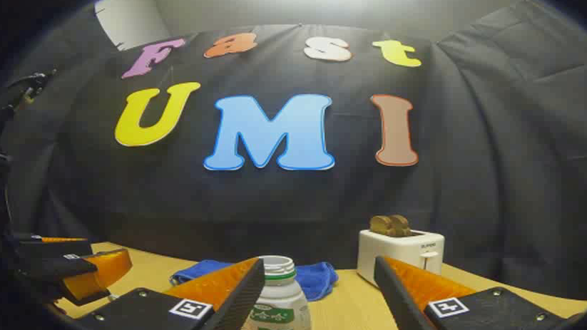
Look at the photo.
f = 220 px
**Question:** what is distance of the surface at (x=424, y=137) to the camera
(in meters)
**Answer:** ~0.59 meters

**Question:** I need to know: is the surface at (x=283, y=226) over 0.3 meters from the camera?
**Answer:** yes

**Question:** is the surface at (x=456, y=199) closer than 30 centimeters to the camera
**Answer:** no

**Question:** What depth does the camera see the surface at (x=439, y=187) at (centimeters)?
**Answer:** ~55 centimeters

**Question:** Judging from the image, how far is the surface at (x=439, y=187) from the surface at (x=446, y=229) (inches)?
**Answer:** ~6 inches

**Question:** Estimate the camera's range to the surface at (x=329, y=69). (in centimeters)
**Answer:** ~64 centimeters

